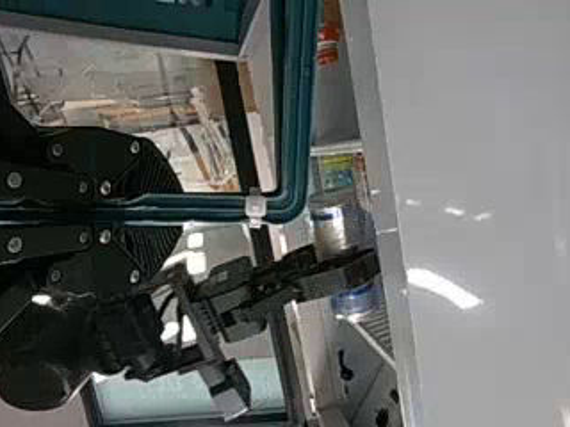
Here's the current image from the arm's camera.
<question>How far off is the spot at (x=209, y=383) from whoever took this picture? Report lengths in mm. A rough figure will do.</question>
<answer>411</answer>
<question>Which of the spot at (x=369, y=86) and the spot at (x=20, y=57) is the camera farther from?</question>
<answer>spot at (x=20, y=57)</answer>
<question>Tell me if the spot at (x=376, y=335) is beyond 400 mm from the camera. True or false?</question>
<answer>True.</answer>
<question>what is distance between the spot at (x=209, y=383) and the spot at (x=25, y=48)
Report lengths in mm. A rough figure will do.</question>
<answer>761</answer>
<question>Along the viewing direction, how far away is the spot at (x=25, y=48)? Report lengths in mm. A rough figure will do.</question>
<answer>780</answer>
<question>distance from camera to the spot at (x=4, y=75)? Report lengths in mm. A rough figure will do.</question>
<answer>797</answer>
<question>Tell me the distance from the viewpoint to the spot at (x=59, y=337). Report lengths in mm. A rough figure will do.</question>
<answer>391</answer>
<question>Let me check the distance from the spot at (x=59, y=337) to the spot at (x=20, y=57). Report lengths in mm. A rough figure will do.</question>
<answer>657</answer>
